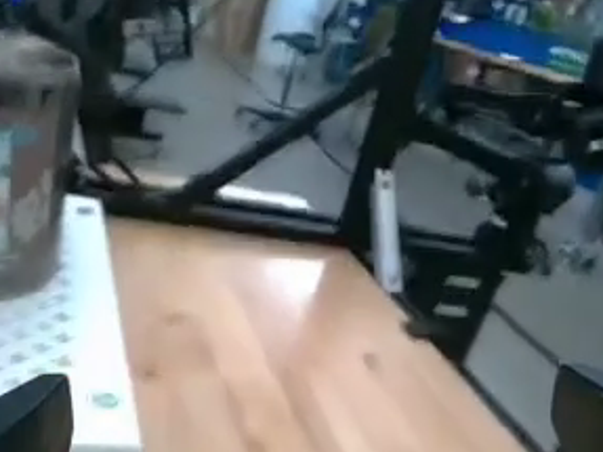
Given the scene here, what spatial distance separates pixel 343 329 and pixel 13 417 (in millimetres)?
572

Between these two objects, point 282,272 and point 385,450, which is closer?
point 385,450

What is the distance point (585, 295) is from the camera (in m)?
3.71

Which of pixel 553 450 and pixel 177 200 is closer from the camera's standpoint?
pixel 553 450

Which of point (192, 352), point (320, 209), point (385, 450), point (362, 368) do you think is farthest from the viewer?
point (320, 209)

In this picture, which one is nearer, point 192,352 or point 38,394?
point 38,394

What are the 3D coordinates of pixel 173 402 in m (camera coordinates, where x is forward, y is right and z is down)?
(0.460, -0.089, 0.123)

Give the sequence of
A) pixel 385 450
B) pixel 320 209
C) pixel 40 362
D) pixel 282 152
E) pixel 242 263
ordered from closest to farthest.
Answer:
pixel 40 362, pixel 385 450, pixel 242 263, pixel 282 152, pixel 320 209

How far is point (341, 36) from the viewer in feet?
16.27

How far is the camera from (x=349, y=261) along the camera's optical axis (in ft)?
2.70

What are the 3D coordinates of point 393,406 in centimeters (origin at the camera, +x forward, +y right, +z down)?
(54.2, 7.3, 14.5)

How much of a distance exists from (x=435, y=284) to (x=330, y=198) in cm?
18.3

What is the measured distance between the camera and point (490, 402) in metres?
0.59

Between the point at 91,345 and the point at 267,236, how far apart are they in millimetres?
574

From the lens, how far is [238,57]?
5116 mm

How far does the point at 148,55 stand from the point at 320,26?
15.089ft

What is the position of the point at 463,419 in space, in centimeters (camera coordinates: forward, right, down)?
(55.2, 13.0, 15.7)

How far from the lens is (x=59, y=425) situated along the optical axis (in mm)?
97

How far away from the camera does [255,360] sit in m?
0.55

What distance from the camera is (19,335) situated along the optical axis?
0.24 metres

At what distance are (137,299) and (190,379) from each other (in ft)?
0.39

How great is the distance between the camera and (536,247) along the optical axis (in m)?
0.96

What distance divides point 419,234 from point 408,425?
1.460ft
